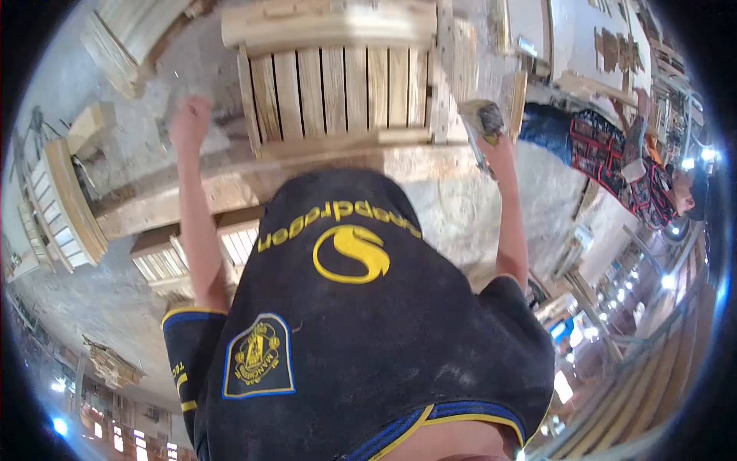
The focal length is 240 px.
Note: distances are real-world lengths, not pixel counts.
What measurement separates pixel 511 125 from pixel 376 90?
0.487 m

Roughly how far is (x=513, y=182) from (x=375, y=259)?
0.382m

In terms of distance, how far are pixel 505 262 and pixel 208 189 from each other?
70.5 cm

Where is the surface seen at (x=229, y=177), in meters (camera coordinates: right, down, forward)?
(-0.325, -0.130, 0.494)

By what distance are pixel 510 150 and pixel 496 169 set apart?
5.5 centimetres

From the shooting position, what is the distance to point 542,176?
1.824m

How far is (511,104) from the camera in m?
0.569

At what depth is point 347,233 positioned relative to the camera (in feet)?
0.812

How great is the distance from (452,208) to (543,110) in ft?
3.470

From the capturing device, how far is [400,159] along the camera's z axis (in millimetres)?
577

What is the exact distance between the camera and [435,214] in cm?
179.4

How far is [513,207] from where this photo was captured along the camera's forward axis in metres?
0.420

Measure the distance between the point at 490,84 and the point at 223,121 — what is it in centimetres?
73.0

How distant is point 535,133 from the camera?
0.944 metres

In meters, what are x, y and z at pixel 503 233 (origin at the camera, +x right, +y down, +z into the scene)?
(0.291, 0.005, 0.432)

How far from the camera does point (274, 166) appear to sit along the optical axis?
510 millimetres

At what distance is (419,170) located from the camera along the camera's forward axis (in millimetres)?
608

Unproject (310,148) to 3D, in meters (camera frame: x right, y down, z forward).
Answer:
(-0.125, -0.194, 0.524)
